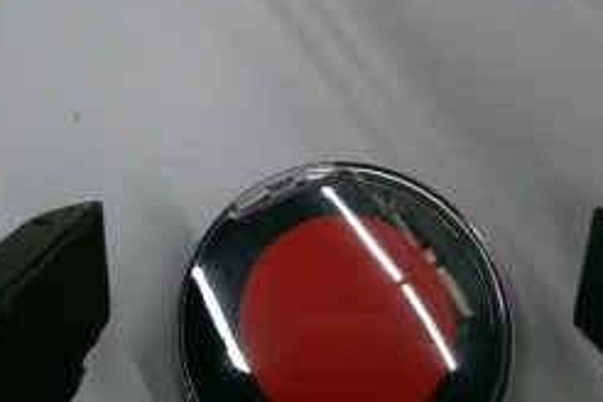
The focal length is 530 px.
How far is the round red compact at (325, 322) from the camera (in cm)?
9.9
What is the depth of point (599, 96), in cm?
12.0
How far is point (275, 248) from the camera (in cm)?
10.3
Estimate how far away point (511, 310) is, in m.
0.105
